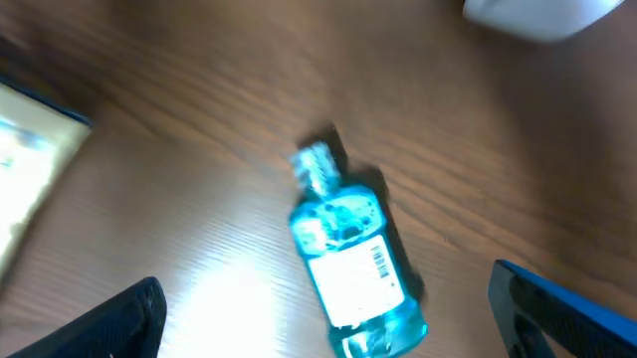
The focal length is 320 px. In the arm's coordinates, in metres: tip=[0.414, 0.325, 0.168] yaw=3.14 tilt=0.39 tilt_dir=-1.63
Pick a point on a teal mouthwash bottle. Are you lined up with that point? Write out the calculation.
Teal mouthwash bottle: at (336, 219)
Spot straight below the gripper: (311, 217)
Offset right in the image ~ 0.018 m
Offset up in the image ~ -0.001 m
Image right, in the arm's axes = (cos(yaw), sin(yaw)) = (cos(3.14), sin(3.14)) = (-1.000, 0.002)
Image up, in the arm's axes = (-sin(yaw), cos(yaw)) = (-0.002, -1.000)
Move = offset right * image right + offset up * image up = 0.018 * (-1.000, 0.002) + (-0.001) * (-0.002, -1.000) = (-0.018, 0.001) m
Goal = tip + move = (0.414, 0.325) + (-0.018, 0.001) = (0.396, 0.326) m
Length of the move = sqrt((-0.018)**2 + 0.001**2) = 0.018 m
Lined up (within 0.02 m)? 0.018 < 0.02, so yes
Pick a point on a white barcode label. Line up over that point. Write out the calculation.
White barcode label: at (354, 274)
Spot straight below the gripper: (311, 217)
Offset right in the image ~ 0.032 m
Offset up in the image ~ -0.042 m
Image right, in the arm's axes = (cos(yaw), sin(yaw)) = (cos(3.14), sin(3.14)) = (-1.000, 0.002)
Image up, in the arm's axes = (-sin(yaw), cos(yaw)) = (-0.002, -1.000)
Move = offset right * image right + offset up * image up = 0.032 * (-1.000, 0.002) + (-0.042) * (-0.002, -1.000) = (-0.032, 0.042) m
Goal = tip + move = (0.414, 0.325) + (-0.032, 0.042) = (0.382, 0.367) m
Length of the move = sqrt((-0.032)**2 + 0.042**2) = 0.053 m
Lined up before moving (within 0.02 m)? 0.053 >= 0.02, so no
